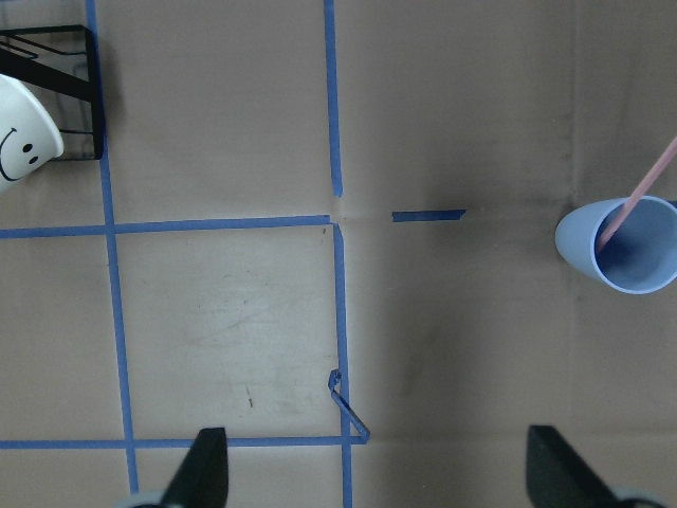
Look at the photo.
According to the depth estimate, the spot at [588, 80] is 19 inches from the camera.
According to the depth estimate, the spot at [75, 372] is 21 inches from the camera.
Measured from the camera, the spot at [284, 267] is 20 inches away.
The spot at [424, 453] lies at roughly 21 inches from the camera.
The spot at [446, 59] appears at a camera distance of 19 inches.
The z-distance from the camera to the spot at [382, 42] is 19 inches.
